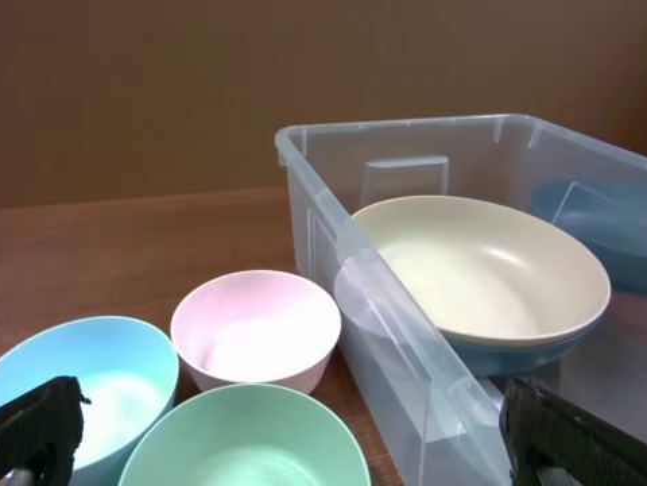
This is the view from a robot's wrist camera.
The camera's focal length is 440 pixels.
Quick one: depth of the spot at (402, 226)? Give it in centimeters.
42.7
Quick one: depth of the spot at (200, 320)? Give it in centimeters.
32.8
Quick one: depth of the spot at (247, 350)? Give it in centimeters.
33.9
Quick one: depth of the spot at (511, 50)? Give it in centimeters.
61.6
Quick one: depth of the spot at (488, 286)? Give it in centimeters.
38.8
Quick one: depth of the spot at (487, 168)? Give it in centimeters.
48.2
